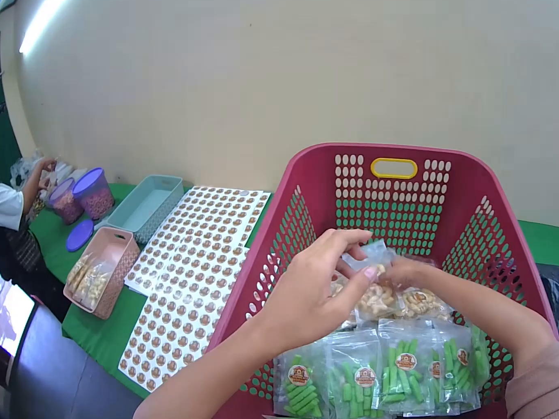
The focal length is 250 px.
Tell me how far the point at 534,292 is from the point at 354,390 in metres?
0.302

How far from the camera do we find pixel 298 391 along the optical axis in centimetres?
30.2

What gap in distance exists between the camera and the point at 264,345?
0.168m

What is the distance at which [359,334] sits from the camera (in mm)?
361

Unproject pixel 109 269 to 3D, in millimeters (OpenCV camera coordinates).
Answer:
(-546, 182, 639)

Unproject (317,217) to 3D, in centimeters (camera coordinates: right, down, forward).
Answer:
(8.6, 1.8, 56.6)

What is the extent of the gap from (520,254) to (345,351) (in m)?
0.318

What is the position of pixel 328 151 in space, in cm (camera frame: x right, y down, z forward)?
(10.1, -12.3, 51.3)

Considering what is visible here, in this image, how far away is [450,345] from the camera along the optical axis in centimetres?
29.5

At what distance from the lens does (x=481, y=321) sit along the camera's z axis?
206 millimetres

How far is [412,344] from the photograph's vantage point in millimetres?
324

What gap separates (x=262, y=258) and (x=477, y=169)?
0.442 meters

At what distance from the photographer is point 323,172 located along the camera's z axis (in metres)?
0.531

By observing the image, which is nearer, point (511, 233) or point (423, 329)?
point (511, 233)

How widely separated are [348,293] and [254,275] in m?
0.173

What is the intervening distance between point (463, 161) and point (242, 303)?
0.488 m

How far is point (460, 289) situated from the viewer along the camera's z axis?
0.254 m

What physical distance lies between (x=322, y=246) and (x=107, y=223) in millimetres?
966

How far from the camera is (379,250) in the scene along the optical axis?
0.495 metres
